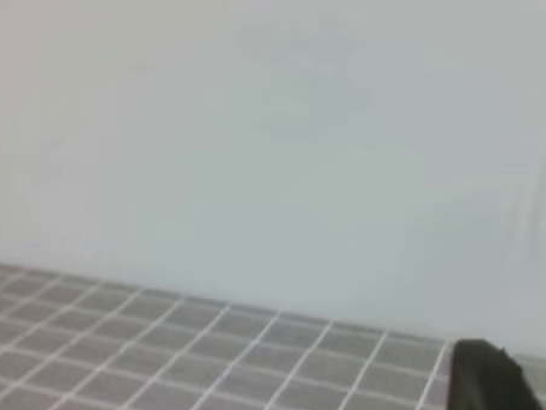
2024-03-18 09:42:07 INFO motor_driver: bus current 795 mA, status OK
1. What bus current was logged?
The logged bus current was 795 mA.
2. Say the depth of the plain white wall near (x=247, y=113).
23.2 in
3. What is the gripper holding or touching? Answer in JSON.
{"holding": null, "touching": null}
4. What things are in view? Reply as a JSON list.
["pale plain wall", "grey surface with white grid lines", "dark blurry object at the bottom right edge"]
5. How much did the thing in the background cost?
Can't tell from a photo.
